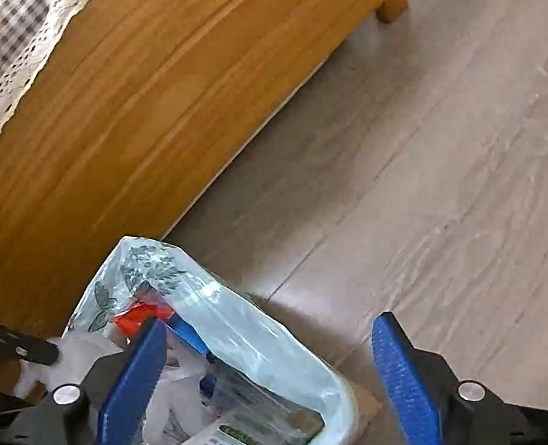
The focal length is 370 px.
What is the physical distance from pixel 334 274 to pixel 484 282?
200 millimetres

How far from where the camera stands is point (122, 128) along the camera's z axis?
402 mm

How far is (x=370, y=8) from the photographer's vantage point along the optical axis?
22.62 inches

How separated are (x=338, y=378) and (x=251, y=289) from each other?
0.926 feet

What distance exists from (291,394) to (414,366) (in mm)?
206

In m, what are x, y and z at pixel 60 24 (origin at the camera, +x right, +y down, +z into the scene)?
(-0.193, -0.180, 0.261)

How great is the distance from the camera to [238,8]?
40.7cm

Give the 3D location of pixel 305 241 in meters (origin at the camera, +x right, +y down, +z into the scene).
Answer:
(0.044, 0.027, 0.527)

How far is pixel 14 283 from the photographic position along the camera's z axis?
15.62 inches

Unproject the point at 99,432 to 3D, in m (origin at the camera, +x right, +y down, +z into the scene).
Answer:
(-0.038, 0.046, 0.066)

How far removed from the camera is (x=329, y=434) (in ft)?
0.830

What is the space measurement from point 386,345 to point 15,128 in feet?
1.243

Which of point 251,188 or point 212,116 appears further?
point 251,188

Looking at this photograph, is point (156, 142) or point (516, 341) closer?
point (516, 341)

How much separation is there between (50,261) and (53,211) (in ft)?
0.260

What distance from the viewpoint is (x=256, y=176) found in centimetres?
60.7

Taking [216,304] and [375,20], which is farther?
[375,20]

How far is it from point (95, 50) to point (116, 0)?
0.056 m

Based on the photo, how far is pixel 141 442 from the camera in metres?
0.320

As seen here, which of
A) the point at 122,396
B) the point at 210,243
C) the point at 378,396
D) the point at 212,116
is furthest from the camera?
the point at 210,243

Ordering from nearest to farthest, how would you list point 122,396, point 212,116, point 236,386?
1. point 122,396
2. point 236,386
3. point 212,116

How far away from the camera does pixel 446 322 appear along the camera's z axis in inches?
16.07

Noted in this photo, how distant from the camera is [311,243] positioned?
0.523 m
